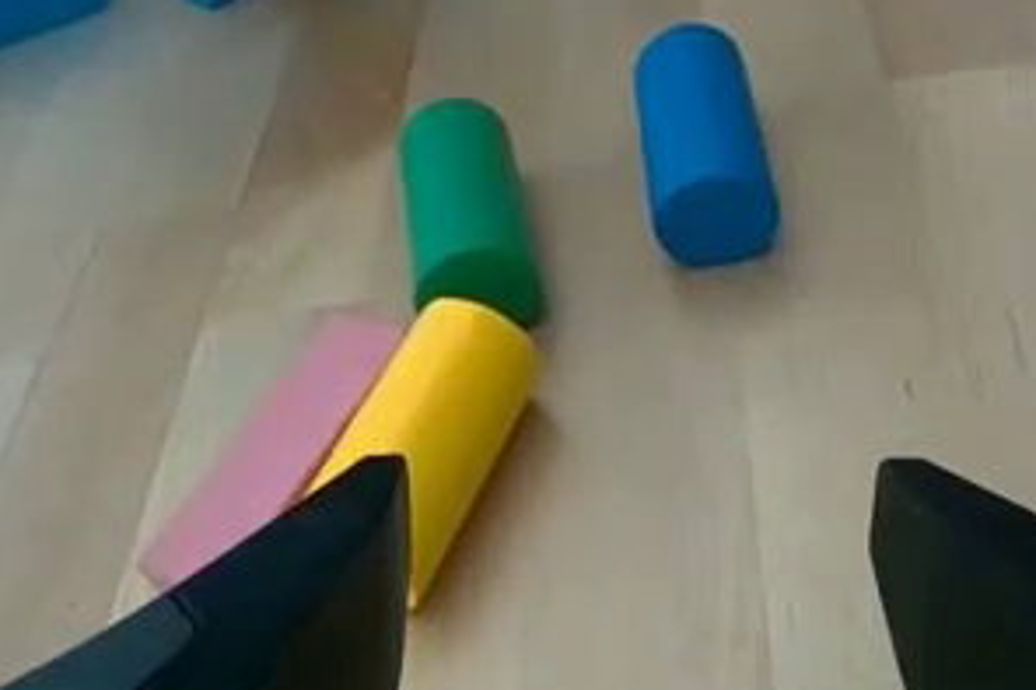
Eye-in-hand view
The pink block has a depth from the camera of twenty-four centimetres.
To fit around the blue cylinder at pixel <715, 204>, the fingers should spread three centimetres.
